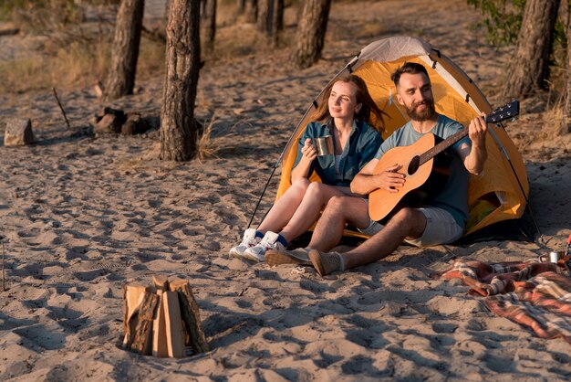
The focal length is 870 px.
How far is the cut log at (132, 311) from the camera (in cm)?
379.9
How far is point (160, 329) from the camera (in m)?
3.746
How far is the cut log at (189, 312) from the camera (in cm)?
377.3
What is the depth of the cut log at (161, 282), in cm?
374.8
